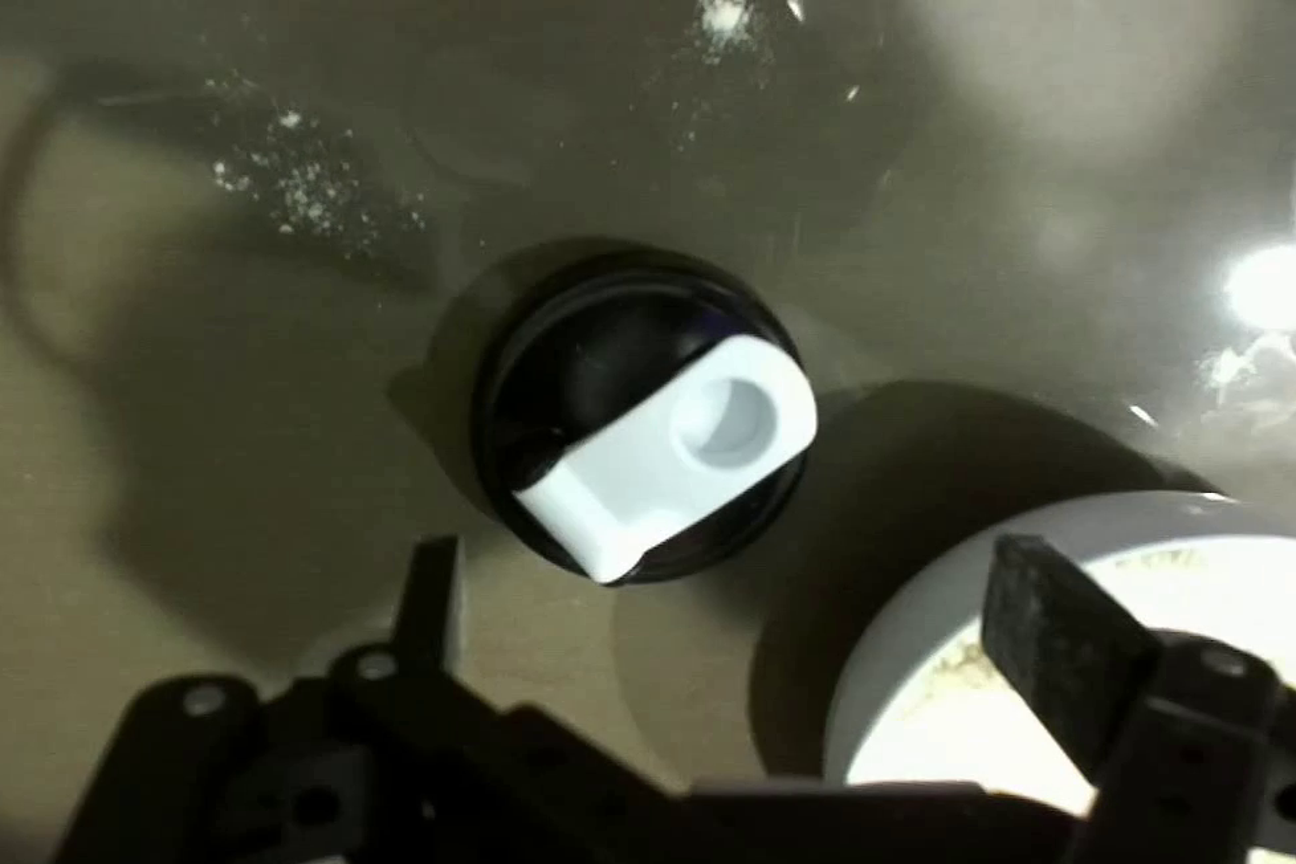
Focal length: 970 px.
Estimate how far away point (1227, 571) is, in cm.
22.3
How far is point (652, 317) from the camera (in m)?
0.257
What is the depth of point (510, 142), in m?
0.252
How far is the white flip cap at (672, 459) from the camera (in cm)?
25.6
